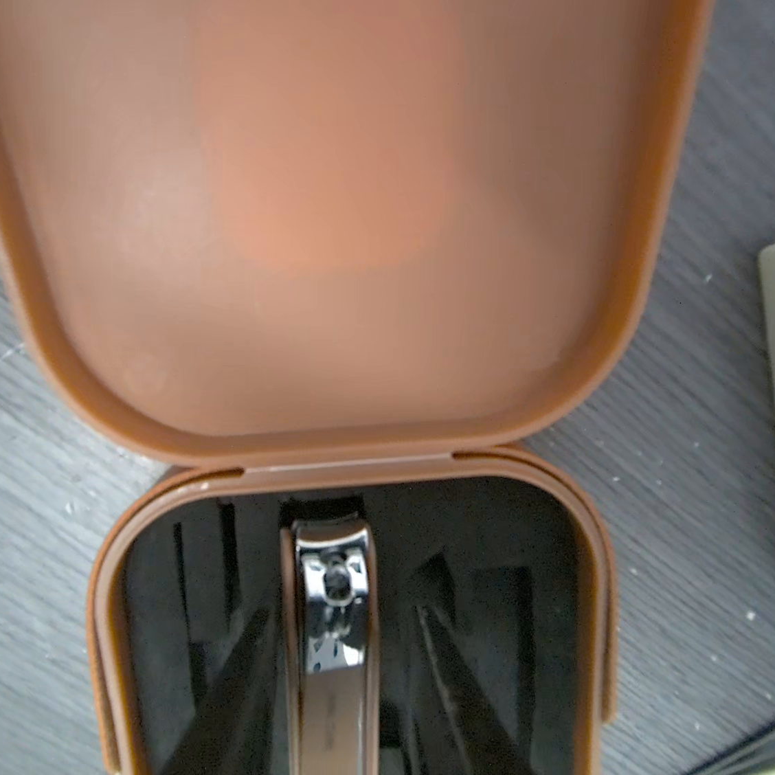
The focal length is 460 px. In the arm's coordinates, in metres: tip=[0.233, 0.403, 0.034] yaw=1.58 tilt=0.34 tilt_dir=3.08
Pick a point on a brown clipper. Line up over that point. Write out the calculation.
Brown clipper: pixel (333, 629)
Where the gripper would land: (363, 628)
Offset right in the picture ≈ -0.006 m
Offset up in the picture ≈ 0.010 m
Picture right, in the arm's axes = (cos(yaw), sin(yaw)) = (cos(1.58), sin(1.58)) = (-0.009, 1.000)
Picture up, in the arm's axes = (-sin(yaw), cos(yaw)) = (-1.000, -0.009)
Move = offset right × picture right + offset up × picture up = -0.006 × (-0.009, 1.000) + 0.010 × (-1.000, -0.009) = (-0.010, -0.006) m
Target = tip + move = (0.233, 0.403) + (-0.010, -0.006) = (0.223, 0.397) m
Length of the move = √((-0.010)² + (-0.006)²) = 0.012 m
Lined up before the move (within 0.02 m)? 0.012 < 0.02, so yes
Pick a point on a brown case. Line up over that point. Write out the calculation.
Brown case: pixel (323, 199)
Where the gripper would land: (363, 628)
Offset right in the picture ≈ -0.007 m
Offset up in the picture ≈ 0.077 m
Picture right, in the arm's axes = (cos(yaw), sin(yaw)) = (cos(1.58), sin(1.58)) = (-0.009, 1.000)
Picture up, in the arm's axes = (-sin(yaw), cos(yaw)) = (-1.000, -0.009)
Move = offset right × picture right + offset up × picture up = -0.007 × (-0.009, 1.000) + 0.077 × (-1.000, -0.009) = (-0.077, -0.008) m
Target = tip + move = (0.233, 0.403) + (-0.077, -0.008) = (0.156, 0.395) m
Length of the move = √((-0.077)² + (-0.008)²) = 0.077 m
Lined up before the move (within 0.02 m)? 0.077 ≥ 0.02, so no
